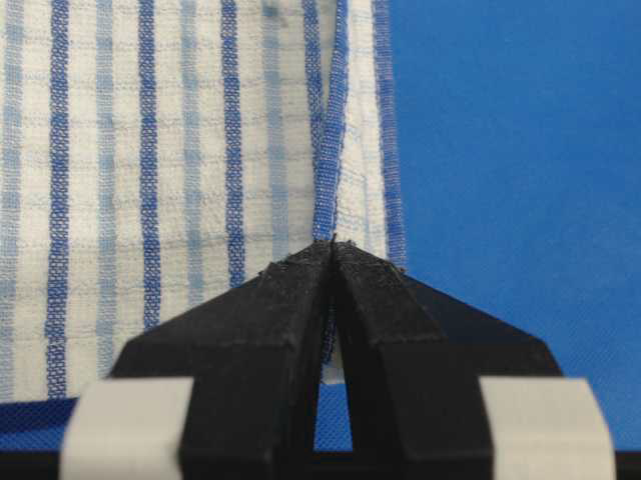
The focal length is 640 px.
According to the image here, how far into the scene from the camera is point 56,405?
0.190 metres

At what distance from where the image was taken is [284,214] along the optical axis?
21.1 centimetres

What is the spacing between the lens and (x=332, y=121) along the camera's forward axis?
0.598ft

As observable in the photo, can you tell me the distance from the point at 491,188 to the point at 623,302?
65mm

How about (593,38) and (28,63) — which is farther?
(593,38)

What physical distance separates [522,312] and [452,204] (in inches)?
1.78

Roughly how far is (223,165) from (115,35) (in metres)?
0.055

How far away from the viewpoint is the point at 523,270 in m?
0.226

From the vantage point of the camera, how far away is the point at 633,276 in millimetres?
235

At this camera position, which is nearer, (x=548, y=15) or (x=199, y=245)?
(x=199, y=245)

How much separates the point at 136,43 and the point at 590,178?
16.9 cm

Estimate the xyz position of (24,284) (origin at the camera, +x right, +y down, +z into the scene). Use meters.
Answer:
(-0.085, 0.015, 0.190)

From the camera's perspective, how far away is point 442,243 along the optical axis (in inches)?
8.73

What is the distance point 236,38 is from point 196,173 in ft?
0.160

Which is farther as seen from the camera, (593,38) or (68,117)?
(593,38)

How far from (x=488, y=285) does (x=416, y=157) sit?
0.169ft

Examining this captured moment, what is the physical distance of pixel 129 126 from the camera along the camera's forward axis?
20.3 centimetres

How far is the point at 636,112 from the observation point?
24.6cm

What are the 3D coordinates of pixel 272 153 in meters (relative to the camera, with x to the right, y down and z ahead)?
(-0.012, -0.028, 0.213)

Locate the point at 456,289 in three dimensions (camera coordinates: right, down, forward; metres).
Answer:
(0.051, 0.019, 0.220)

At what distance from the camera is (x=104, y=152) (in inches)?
7.89
